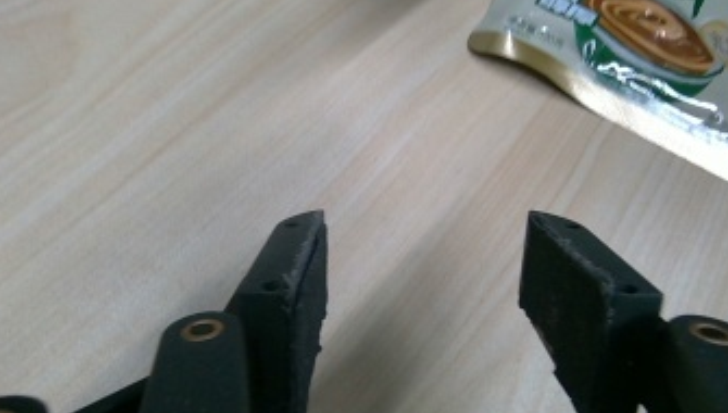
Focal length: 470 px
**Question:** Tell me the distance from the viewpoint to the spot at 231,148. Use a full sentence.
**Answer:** Seen from the camera, the spot at 231,148 lies at a depth of 154 millimeters.

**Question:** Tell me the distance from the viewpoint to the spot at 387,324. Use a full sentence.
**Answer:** Seen from the camera, the spot at 387,324 lies at a depth of 136 millimeters.

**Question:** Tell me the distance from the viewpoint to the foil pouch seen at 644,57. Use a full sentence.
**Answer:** Seen from the camera, the foil pouch seen at 644,57 lies at a depth of 181 millimeters.

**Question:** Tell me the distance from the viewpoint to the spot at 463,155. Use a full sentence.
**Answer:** Seen from the camera, the spot at 463,155 lies at a depth of 163 millimeters.

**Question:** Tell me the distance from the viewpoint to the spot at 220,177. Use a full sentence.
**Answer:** Seen from the camera, the spot at 220,177 lies at a depth of 149 millimeters.

